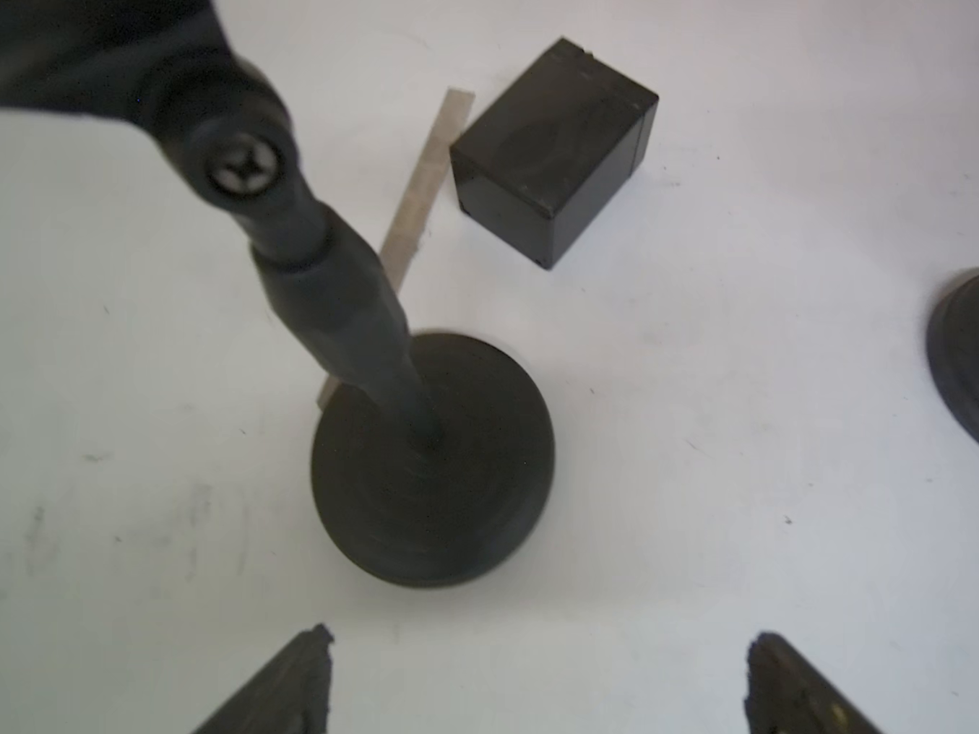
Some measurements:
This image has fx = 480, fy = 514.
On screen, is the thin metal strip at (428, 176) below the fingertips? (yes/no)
No.

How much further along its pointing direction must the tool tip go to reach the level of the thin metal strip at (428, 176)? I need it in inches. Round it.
The remaining forward travel before the fingers are even with the thin metal strip at (428, 176) is 10 inches.

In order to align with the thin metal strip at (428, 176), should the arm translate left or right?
Measured against the claw, the thin metal strip at (428, 176) lies left.

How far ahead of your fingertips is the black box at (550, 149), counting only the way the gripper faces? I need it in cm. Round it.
The fingertips would come level with the black box at (550, 149) after a forward move of 22 centimeters.

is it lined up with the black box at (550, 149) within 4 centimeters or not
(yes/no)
No.

